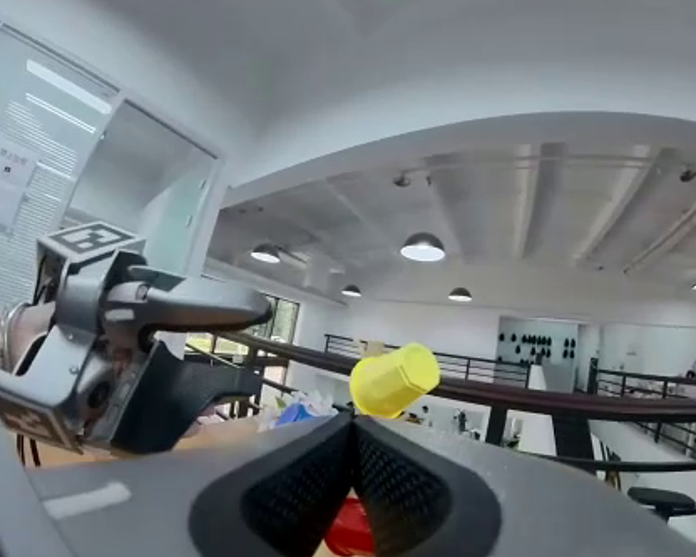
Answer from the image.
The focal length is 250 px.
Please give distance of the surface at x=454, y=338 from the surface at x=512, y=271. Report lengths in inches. Straight line: 91.9in.
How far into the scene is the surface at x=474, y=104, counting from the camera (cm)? 105.6cm, roughly.
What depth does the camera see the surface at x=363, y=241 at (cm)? The depth is 627.3cm.
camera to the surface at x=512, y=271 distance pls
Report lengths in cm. 585.5cm, roughly.
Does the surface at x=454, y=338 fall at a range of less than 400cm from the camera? no
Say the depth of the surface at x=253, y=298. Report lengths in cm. The camera is 16.1cm from the surface at x=253, y=298.
